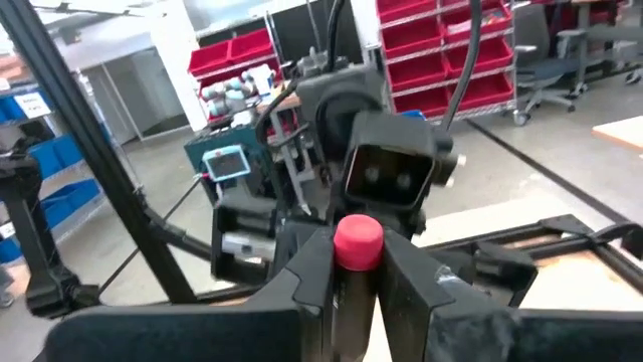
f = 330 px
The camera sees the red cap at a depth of 86 millimeters.
